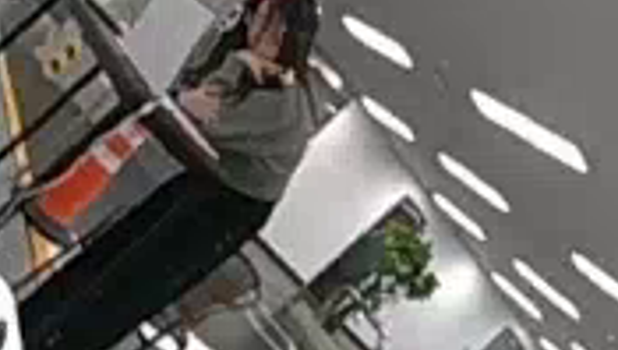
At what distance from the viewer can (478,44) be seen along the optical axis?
4.962 metres

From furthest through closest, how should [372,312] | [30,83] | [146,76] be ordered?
[372,312]
[30,83]
[146,76]

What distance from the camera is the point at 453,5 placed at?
483.9 centimetres

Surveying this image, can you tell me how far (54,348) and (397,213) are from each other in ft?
19.392

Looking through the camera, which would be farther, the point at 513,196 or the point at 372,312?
the point at 372,312

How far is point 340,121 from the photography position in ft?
25.591

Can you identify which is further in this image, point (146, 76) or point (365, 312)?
point (365, 312)

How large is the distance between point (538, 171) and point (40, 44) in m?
3.932

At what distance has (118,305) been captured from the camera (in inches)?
81.84

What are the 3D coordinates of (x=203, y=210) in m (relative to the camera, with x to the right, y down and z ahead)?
(-0.277, 0.089, 1.991)

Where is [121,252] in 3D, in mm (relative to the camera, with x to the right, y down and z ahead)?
(-502, 205, 2049)

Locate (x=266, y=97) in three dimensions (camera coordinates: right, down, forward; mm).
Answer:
(-115, -208, 2023)

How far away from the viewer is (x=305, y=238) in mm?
7685

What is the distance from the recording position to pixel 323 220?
773.5 centimetres

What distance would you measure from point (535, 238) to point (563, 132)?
2.160 m

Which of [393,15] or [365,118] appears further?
[365,118]

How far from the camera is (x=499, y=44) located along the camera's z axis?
4719 mm

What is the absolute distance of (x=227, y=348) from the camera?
5.008 metres

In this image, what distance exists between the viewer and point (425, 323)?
25.572 ft

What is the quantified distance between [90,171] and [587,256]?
13.603 feet

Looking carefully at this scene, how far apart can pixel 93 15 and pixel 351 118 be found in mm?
5690

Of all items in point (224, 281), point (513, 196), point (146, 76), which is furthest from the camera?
point (513, 196)

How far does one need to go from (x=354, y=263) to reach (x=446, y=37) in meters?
2.983
